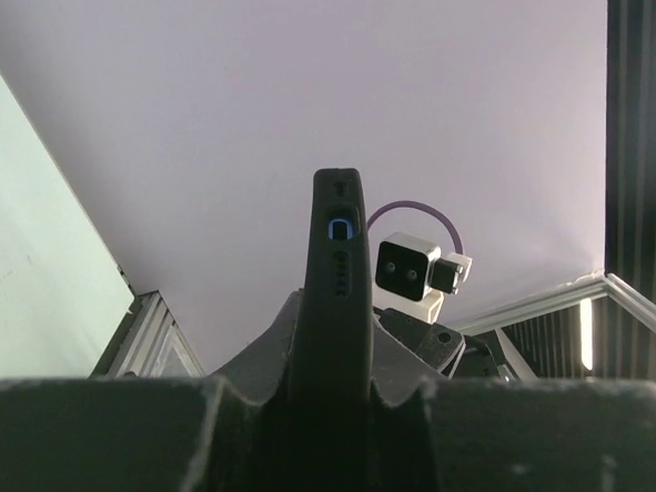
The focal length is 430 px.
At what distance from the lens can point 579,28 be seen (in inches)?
28.88

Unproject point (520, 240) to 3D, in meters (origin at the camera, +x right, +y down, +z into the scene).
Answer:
(0.405, -0.012, 0.907)

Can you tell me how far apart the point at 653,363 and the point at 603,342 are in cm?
50.5

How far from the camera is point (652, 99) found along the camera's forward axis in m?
2.132

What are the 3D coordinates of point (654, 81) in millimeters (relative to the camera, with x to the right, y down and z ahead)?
(1604, -807, 2091)

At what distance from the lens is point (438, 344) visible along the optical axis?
27.8 centimetres

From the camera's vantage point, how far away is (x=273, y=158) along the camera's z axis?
777 mm

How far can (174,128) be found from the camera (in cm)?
73.7

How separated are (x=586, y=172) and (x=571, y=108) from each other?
14.1 cm

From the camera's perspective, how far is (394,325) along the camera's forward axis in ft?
0.989

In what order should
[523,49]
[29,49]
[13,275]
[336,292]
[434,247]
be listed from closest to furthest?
[336,292] < [434,247] < [13,275] < [29,49] < [523,49]

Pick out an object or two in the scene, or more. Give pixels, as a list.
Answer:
- purple cable (416, 206)

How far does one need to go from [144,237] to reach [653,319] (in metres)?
0.977

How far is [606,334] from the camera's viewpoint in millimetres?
3207

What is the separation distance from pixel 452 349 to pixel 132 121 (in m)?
0.665

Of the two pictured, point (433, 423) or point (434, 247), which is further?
point (434, 247)

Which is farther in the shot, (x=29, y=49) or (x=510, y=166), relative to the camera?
(x=510, y=166)

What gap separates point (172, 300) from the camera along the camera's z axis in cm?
88.2
